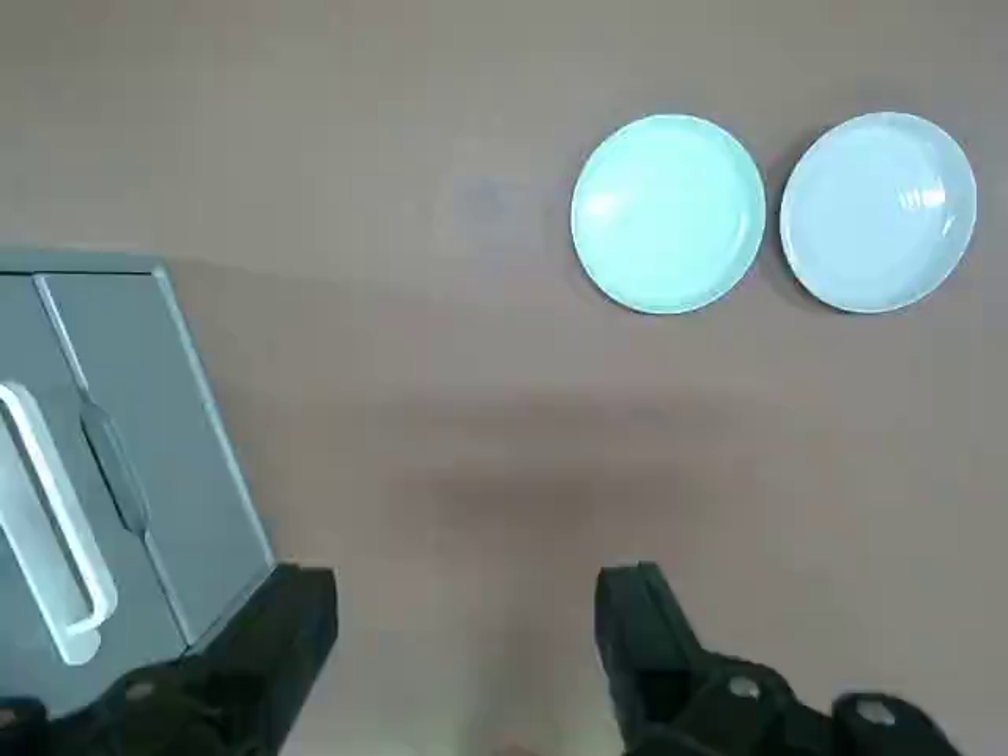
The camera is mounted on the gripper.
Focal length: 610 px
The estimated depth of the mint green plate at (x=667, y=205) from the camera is 590 millimeters.
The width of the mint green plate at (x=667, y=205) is 182 millimeters.
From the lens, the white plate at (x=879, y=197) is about 585 millimeters away.
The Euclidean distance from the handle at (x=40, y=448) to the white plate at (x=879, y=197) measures 715 millimeters.
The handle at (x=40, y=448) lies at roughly 370 millimeters from the camera.
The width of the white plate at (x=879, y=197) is 183 millimeters.
